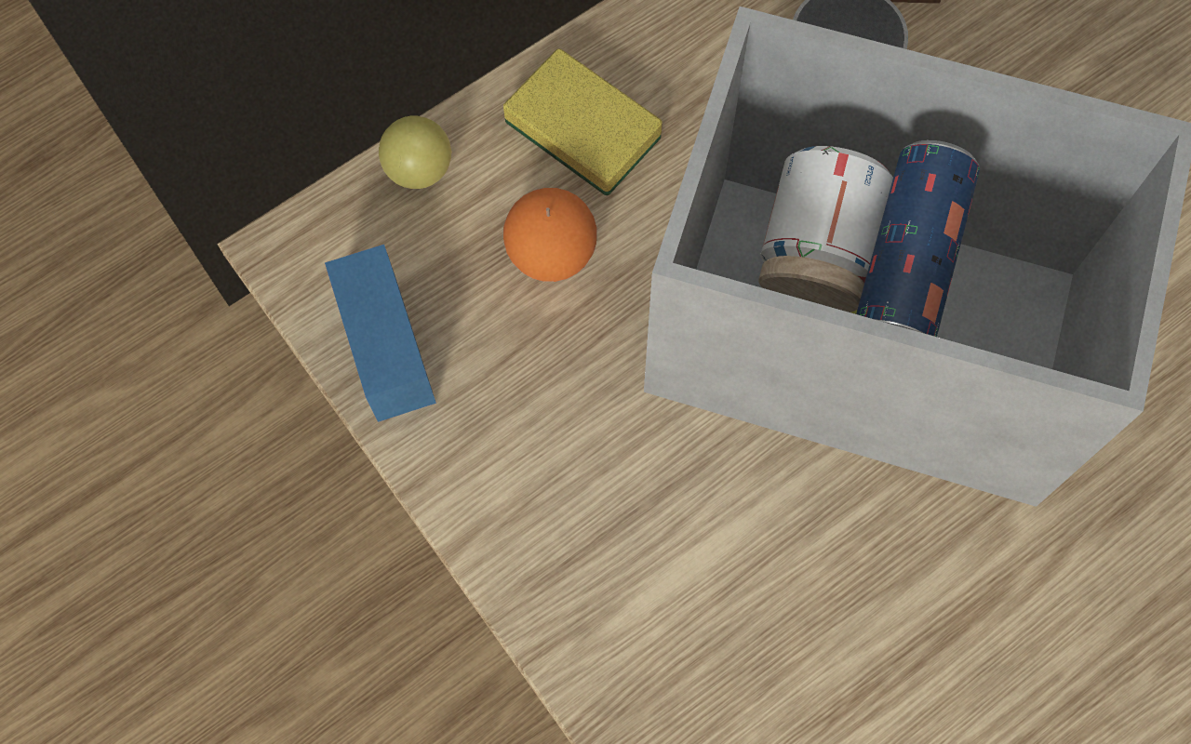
How far back from the lens is the can near (x=920, y=236) in inches?
35.3
Guess how far the jar near (x=824, y=226) is from the lens. Use inches.
36.1
Could you estimate how far the point at (x=1150, y=556) is from the camera in inches?
40.1
Say how far the ball near (x=415, y=152) is from the jar near (x=824, y=226). Use inches.
13.2
The block near (x=380, y=333) — depth in inches?
40.2
What's the spatial distance between the can near (x=920, y=236) and the block near (x=380, y=333) in inches?
15.3
Between the point at (x=744, y=127) and the point at (x=244, y=152), which is at greater depth?
point at (x=244, y=152)
